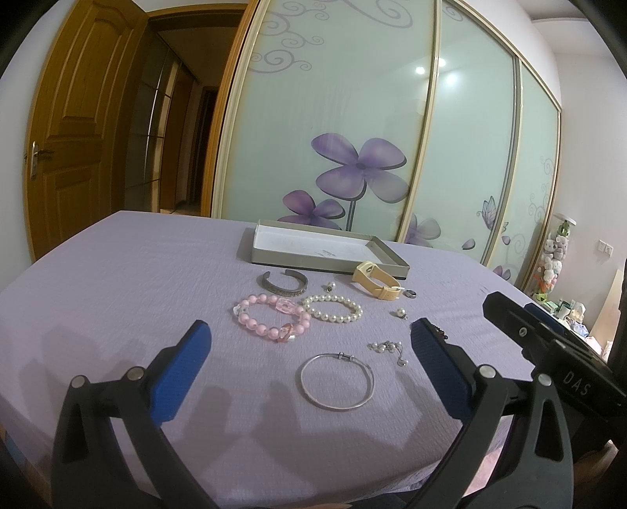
Locate the shallow grey box and estimate the distance from the camera (centimetres).
274,258, 38.7 centimeters
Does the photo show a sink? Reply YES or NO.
NO
